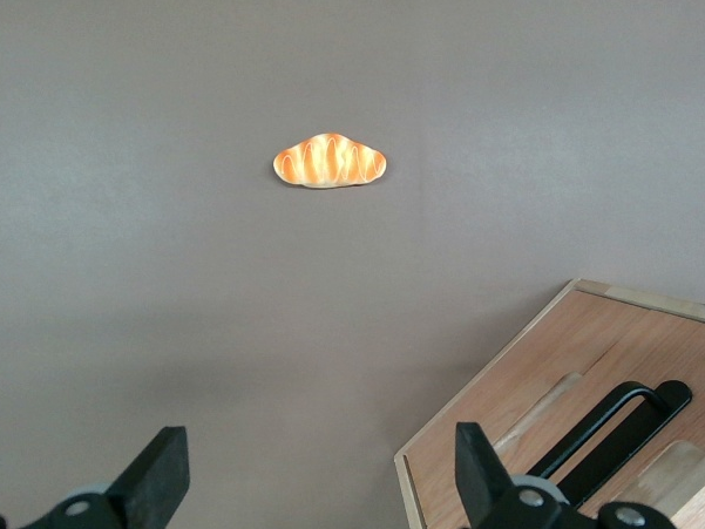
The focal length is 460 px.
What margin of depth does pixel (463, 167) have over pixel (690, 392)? 244 mm
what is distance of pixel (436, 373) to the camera 591 mm
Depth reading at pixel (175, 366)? 575 mm
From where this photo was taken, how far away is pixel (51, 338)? 567 mm
